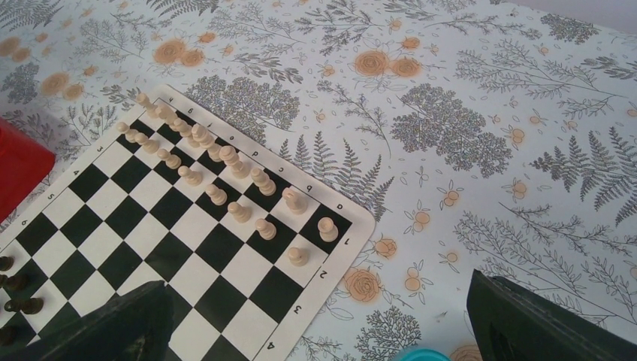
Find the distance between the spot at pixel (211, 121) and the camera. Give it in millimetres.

382 mm, roughly.

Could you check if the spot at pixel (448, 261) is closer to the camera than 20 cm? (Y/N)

N

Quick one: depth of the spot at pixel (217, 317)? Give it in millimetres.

Estimated at 289 mm.

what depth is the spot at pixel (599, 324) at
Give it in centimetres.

About 25 cm.

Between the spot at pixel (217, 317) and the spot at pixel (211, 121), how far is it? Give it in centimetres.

About 22 cm apart.

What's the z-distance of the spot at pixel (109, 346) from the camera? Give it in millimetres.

Around 70 mm.

